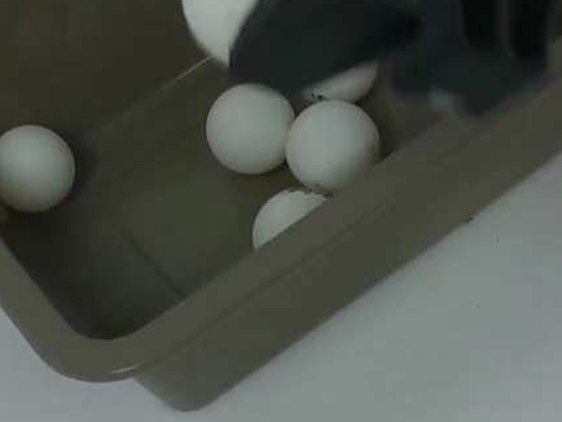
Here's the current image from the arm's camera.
Q: Give me the width of the white table tennis ball near <30, 161>, please. Use a full sentence.
A: Edge to edge, the white table tennis ball near <30, 161> spans 3.9 centimetres.
Q: For this image, determine the depth of the white table tennis ball near <30, 161>. Use a full sentence.
A: From the viewpoint of this photo, the white table tennis ball near <30, 161> is 52.7 centimetres away.
